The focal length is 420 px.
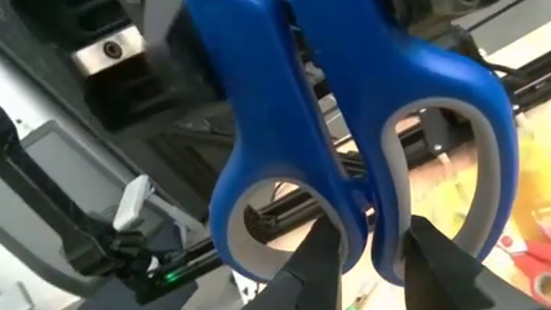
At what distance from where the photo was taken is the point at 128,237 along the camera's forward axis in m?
0.727

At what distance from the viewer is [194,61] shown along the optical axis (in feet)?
0.262

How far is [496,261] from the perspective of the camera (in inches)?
14.54

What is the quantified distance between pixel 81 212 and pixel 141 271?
142 millimetres

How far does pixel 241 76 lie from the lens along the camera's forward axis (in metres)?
0.081

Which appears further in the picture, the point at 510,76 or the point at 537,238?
the point at 510,76

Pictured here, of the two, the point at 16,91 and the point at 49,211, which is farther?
the point at 16,91

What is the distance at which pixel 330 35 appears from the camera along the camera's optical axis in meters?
0.075

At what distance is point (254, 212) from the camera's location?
65.6 centimetres

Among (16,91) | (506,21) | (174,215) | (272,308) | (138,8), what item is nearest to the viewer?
(272,308)

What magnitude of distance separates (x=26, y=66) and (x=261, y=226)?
2731 millimetres

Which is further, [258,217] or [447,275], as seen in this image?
[258,217]

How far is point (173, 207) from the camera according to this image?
5.767 ft

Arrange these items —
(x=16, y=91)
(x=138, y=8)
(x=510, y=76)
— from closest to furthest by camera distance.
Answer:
(x=138, y=8) < (x=510, y=76) < (x=16, y=91)

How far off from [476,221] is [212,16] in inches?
2.78

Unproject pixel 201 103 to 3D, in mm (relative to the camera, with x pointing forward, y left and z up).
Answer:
(85, 14, 10)

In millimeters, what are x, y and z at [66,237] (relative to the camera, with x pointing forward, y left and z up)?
(673, 311, -124)

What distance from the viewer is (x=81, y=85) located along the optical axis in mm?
94

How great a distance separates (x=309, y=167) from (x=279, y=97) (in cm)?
1.6

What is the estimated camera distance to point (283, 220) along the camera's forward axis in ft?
2.146

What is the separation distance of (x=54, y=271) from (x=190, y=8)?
75.64 inches

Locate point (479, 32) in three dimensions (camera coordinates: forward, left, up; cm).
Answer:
(249.9, -129.1, 77.5)

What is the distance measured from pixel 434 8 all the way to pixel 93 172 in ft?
5.859
